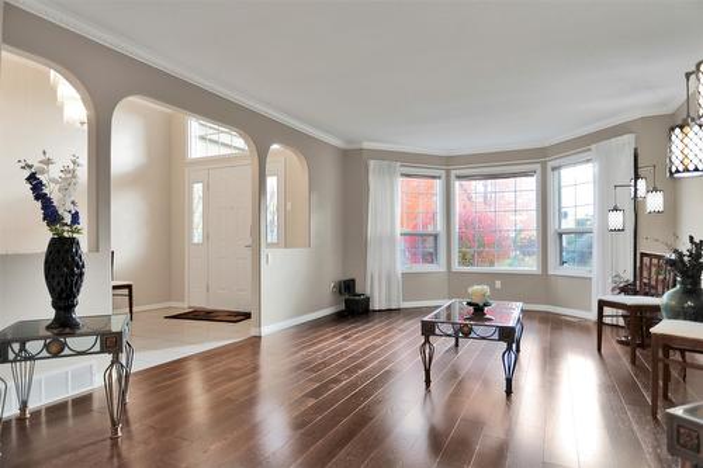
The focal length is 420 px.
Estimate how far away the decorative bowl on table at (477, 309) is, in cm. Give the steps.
Opposite edges: (465, 318), (493, 318)
Actual size ≈ 23.0 cm
Size in pixels = 493 - 465 = 28 px
Depth = focal length * actual size / size in pixels = 420 * 23.0 / 28 = 345.0 cm
